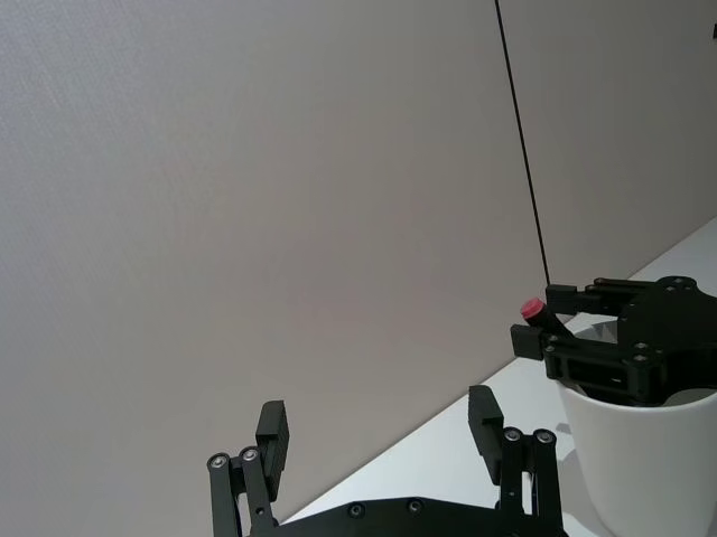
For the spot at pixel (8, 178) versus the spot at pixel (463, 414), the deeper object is the spot at pixel (463, 414).
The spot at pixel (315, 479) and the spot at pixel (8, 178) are 31 cm apart.
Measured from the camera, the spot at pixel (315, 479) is 37 cm away.
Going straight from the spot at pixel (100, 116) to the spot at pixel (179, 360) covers 16 cm.
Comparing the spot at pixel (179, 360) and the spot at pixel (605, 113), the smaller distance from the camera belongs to the spot at pixel (179, 360).
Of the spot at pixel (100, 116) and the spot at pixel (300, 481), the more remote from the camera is the spot at pixel (300, 481).
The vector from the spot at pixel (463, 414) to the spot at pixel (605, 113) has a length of 38 cm.
